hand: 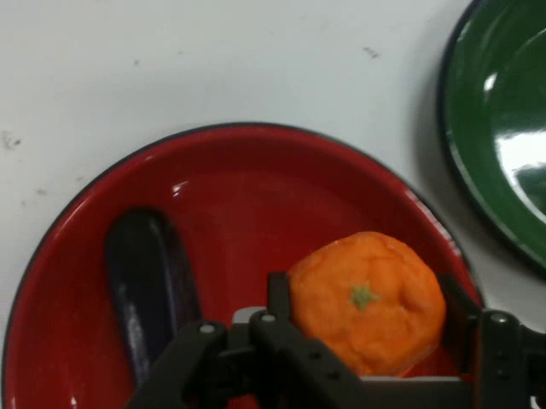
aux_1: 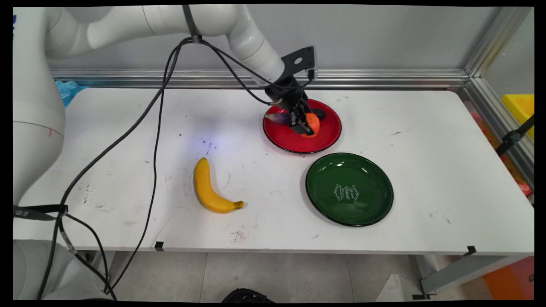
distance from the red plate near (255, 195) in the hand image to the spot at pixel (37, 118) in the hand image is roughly 15.1 cm
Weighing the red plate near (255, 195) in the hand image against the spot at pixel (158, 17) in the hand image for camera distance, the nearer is the red plate near (255, 195) in the hand image.
